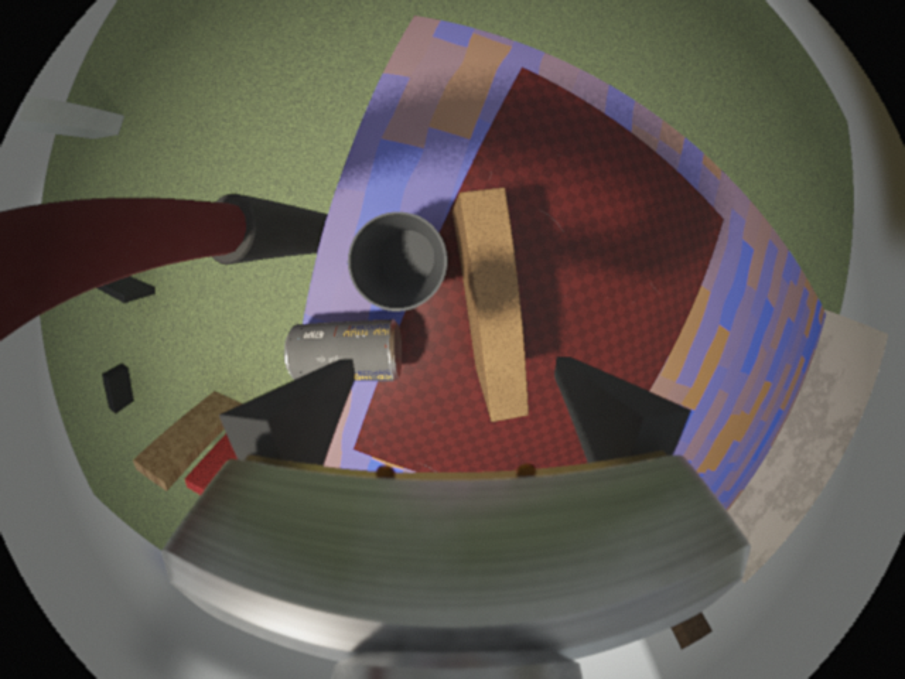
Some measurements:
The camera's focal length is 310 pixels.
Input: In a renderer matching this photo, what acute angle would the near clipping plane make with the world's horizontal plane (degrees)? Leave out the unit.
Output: 18
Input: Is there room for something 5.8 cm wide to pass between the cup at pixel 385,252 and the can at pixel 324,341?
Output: no
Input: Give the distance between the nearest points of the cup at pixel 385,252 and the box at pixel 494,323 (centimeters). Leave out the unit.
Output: 1.6
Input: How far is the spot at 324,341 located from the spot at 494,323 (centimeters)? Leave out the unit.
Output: 17.3
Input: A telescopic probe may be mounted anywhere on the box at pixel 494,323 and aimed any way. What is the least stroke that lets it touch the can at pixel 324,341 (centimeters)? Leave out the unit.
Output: 7.8
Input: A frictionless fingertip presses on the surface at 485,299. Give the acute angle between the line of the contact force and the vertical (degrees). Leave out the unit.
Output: 0
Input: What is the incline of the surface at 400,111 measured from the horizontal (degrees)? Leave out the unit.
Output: 0
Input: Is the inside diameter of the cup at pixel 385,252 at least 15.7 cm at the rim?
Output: no
